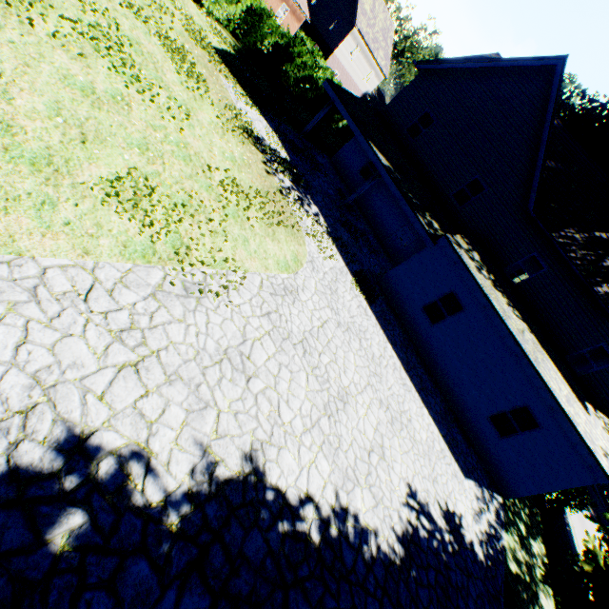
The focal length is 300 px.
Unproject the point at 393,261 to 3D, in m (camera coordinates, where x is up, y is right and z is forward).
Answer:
(2.69, 5.53, 18.92)

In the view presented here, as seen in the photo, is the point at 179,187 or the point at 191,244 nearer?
the point at 191,244

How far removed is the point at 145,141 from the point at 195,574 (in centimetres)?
780

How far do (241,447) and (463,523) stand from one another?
773cm

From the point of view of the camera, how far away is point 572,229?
1495 centimetres

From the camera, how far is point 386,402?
8844 mm

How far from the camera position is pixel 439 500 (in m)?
8.16

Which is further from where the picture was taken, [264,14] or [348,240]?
[264,14]

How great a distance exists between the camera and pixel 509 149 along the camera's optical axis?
1549 cm

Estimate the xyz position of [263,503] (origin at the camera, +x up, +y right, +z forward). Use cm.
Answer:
(-291, -60, 444)

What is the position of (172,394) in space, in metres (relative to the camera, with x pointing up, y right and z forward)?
(-1.27, -1.85, 4.29)

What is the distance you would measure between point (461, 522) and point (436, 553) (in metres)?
2.14

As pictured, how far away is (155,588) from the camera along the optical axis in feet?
10.2

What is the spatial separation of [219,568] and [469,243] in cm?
1508

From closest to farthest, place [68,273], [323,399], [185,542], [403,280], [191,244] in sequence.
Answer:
[185,542] → [68,273] → [191,244] → [323,399] → [403,280]

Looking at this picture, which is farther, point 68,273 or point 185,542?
point 68,273

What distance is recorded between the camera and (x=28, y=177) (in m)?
4.35

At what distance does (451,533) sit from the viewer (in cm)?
779

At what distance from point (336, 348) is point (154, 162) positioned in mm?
6188

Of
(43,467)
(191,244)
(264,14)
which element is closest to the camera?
(43,467)

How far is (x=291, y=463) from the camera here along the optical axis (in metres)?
5.19

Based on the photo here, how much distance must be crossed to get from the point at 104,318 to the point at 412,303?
12088 mm

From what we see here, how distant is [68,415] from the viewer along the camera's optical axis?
3.31 meters
